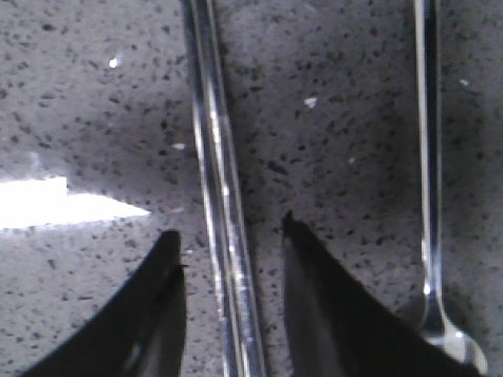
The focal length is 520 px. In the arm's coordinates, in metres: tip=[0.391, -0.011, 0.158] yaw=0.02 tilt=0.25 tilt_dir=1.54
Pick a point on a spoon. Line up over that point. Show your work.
Spoon: at (440, 331)
Spot straight below the gripper: (233, 212)
Gap right in the image ≈ 0.063 m
Gap up in the image ≈ -0.039 m
Image right, in the arm's axes = (cos(yaw), sin(yaw)) = (cos(0.02), sin(0.02)) = (1.000, 0.020)
Image up, in the arm's axes = (-sin(yaw), cos(yaw)) = (-0.020, 1.000)
Move = gap right × image right + gap up × image up = 0.063 × (1.000, 0.020) + (-0.039) × (-0.020, 1.000) = (0.064, -0.038) m
Target = tip + move = (0.391, -0.011) + (0.064, -0.038) = (0.455, -0.049) m
Distance to move = √(0.064² + (-0.038)²) = 0.074 m
Lined up already (within 0.02 m)? 0.074 ≥ 0.02, so no
